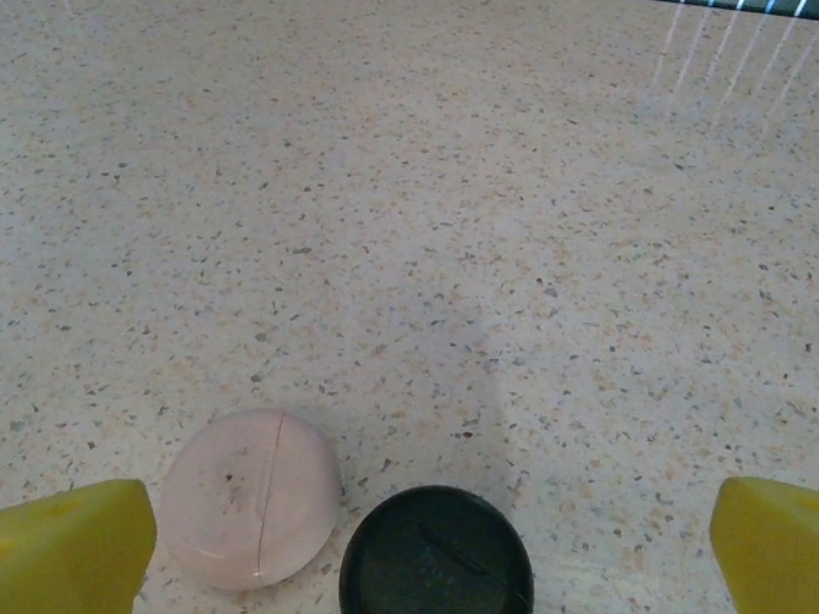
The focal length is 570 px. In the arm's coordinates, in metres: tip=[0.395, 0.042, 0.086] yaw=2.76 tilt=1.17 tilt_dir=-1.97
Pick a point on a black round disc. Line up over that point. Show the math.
Black round disc: pixel (436, 564)
Where the gripper would land: (423, 593)
Gap right in the picture ≈ 0.004 m
Gap up in the picture ≈ 0.007 m
Picture right, in the arm's axes = (cos(yaw), sin(yaw)) = (cos(2.76), sin(2.76)) = (-0.928, 0.372)
Picture up, in the arm's axes = (-sin(yaw), cos(yaw)) = (-0.372, -0.928)
Move = gap right · picture right + gap up · picture up = 0.004 · (-0.928, 0.372) + 0.007 · (-0.372, -0.928) = (-0.006, -0.005) m
Goal = tip + move = (0.395, 0.042) + (-0.006, -0.005) = (0.389, 0.037) m
Length of the move = √((-0.006)² + (-0.005)²) = 0.008 m
Lined up already (within 0.02 m)? 0.008 < 0.02, so yes
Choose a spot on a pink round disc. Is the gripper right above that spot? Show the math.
Pink round disc: pixel (251, 499)
Where the gripper would land: (423, 593)
Gap right in the picture ≈ -0.045 m
Gap up in the picture ≈ 0.023 m
Picture right, in the arm's axes = (cos(yaw), sin(yaw)) = (cos(2.76), sin(2.76)) = (-0.928, 0.372)
Picture up, in the arm's axes = (-sin(yaw), cos(yaw)) = (-0.372, -0.928)
Move = gap right · picture right + gap up · picture up = -0.045 · (-0.928, 0.372) + 0.023 · (-0.372, -0.928) = (0.033, -0.038) m
Goal = tip + move = (0.395, 0.042) + (0.033, -0.038) = (0.428, 0.004) m
Length of the move = √(0.033² + (-0.038)²) = 0.050 m
Lined up (within 0.02 m)? 0.050 ≥ 0.02, so no
